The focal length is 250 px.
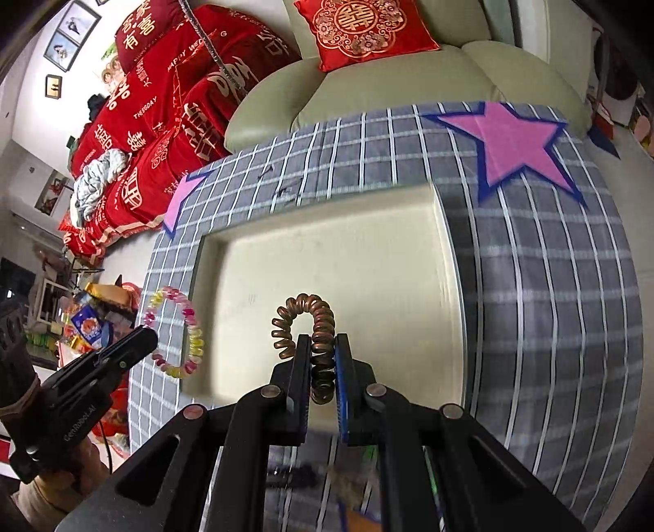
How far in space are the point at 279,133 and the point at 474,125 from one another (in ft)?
1.510

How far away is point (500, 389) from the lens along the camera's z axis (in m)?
0.154

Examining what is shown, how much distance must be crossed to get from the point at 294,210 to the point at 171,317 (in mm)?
255

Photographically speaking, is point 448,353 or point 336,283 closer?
point 448,353

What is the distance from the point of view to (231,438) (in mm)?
52

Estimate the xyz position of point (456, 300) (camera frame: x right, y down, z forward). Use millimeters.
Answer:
(104, 16, 173)

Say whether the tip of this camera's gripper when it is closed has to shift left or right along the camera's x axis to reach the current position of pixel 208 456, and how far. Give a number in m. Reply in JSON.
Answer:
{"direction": "left", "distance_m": 0.033}

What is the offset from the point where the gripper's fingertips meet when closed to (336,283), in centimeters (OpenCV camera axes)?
(1.4, -3.2, 11.4)

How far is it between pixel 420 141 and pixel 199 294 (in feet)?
1.112

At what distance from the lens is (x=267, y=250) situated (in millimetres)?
293

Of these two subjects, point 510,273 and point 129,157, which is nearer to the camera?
point 510,273

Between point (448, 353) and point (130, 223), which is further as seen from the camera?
point (130, 223)

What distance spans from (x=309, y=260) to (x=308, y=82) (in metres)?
0.684

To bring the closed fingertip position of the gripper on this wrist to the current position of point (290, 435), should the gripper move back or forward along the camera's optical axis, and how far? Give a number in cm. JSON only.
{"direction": "back", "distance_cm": 6.7}

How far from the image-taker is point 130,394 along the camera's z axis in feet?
1.107

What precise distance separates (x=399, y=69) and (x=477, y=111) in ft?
1.321

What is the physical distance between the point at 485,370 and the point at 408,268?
0.116 metres

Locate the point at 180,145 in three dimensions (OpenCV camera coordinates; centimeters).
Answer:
(-60.1, -57.3, 84.2)

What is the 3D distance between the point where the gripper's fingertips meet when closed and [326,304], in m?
0.024

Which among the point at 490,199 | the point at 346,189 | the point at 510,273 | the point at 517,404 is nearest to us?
the point at 517,404

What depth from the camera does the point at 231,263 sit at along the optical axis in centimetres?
31.2

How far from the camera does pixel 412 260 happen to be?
22.1cm

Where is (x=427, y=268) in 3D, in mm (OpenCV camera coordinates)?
(97, -10, 212)

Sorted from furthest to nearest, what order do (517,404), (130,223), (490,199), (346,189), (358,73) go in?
(130,223) → (358,73) → (346,189) → (490,199) → (517,404)

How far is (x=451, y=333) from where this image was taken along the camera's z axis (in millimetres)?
187

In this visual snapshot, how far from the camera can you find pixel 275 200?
0.317 m

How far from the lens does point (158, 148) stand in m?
0.944
